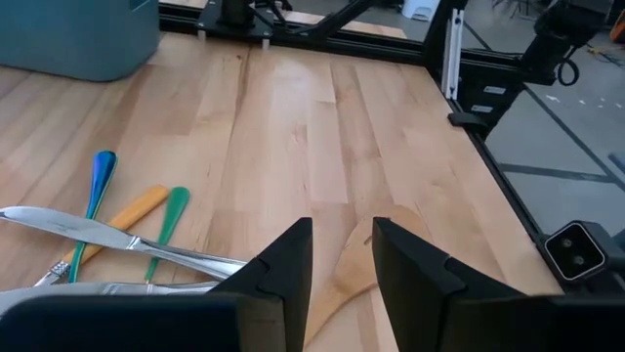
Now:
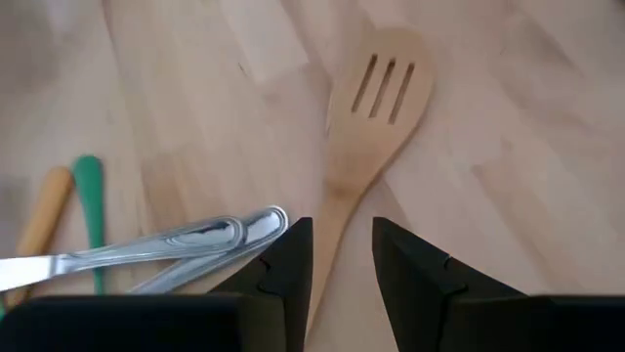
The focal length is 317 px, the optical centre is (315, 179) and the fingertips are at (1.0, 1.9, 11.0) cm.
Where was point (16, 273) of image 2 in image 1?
[102, 234]
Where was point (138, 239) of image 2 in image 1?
[194, 251]
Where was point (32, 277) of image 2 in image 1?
[112, 242]
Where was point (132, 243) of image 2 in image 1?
[189, 252]
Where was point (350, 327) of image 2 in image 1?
out of view
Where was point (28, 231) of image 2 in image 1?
[121, 213]
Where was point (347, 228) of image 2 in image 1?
[335, 313]
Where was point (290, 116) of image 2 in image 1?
[324, 228]
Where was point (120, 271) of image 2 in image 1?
[167, 269]
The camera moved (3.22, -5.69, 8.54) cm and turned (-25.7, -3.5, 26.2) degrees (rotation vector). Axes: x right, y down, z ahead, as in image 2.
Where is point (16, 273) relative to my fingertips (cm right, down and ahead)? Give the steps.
In image 1: (102, 234)
Lens distortion: small
Without the rotation = (102, 234) rotated by (25.7, 3.5, -26.2) degrees = (147, 175)
Parallax in x = 147 - 16 = 131 px
Pixels from centre = 147 - 315 = -168 px
Depth = (focal length * move right - pixels from centre * move ahead) / parallax = (317 * 3.22 - (-168) * 8.54) / 131 = (1020.74 - (-1434.72)) / 131 = 2455.46 / 131 = 18.7 cm
Right of the camera: about -17.8 cm
Down from the camera: about 5.6 cm
Offset = (right, down, depth) - fingertips = (-17.8, 5.6, 18.7) - (1.0, 1.9, 11.0) = (-18.8, 3.7, 7.7) cm
Between the fingers? no
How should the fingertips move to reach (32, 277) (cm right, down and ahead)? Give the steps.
In image 1: (112, 242)
Lens distortion: small
Without the rotation = (112, 242) rotated by (25.7, 3.5, -26.2) degrees = (160, 177)
Parallax in x = 160 - 32 = 128 px
Pixels from centre = 160 - 315 = -155 px
Depth = (focal length * move right - pixels from centre * move ahead) / parallax = (317 * 3.22 - (-155) * 8.54) / 128 = (1020.74 - (-1323.7)) / 128 = 2344.44 / 128 = 18.3 cm
Right of the camera: about -16.5 cm
Down from the camera: about 5.7 cm
Offset = (right, down, depth) - fingertips = (-16.5, 5.7, 18.3) - (1.0, 1.9, 11.0) = (-17.5, 3.8, 7.3) cm
Between the fingers? no
